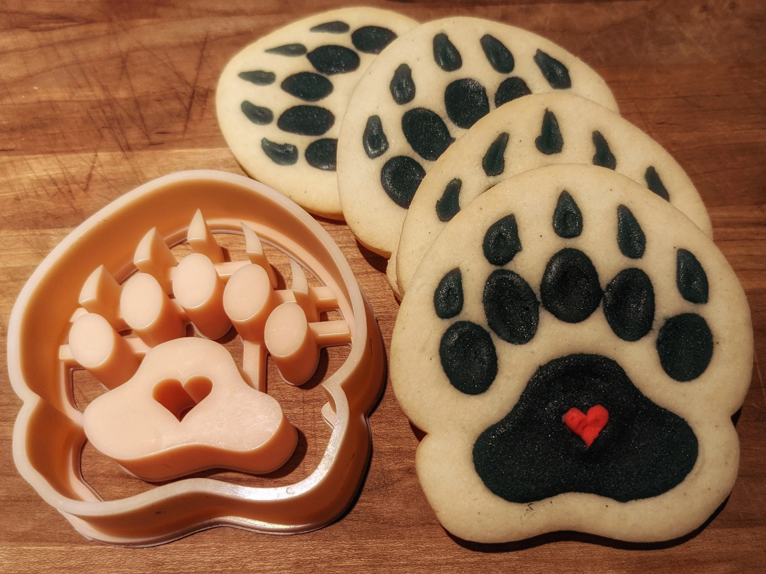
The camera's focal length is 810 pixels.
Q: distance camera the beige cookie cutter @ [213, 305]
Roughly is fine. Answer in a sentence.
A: The beige cookie cutter @ [213, 305] has a depth from the camera of 19 centimetres.
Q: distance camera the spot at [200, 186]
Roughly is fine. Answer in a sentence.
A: The spot at [200, 186] has a depth from the camera of 21 centimetres.
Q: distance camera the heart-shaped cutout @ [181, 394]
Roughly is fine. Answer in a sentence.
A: The heart-shaped cutout @ [181, 394] has a depth from the camera of 19 centimetres.
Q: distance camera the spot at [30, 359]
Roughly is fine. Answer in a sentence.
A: The spot at [30, 359] has a depth from the camera of 19 centimetres.
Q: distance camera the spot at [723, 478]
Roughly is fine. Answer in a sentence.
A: The spot at [723, 478] has a depth from the camera of 17 centimetres.
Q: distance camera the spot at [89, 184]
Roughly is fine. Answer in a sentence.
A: The spot at [89, 184] has a depth from the camera of 22 centimetres.
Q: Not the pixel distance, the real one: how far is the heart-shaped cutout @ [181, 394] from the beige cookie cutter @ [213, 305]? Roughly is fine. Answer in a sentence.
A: The actual distance between the heart-shaped cutout @ [181, 394] and the beige cookie cutter @ [213, 305] is close to 2 centimetres.
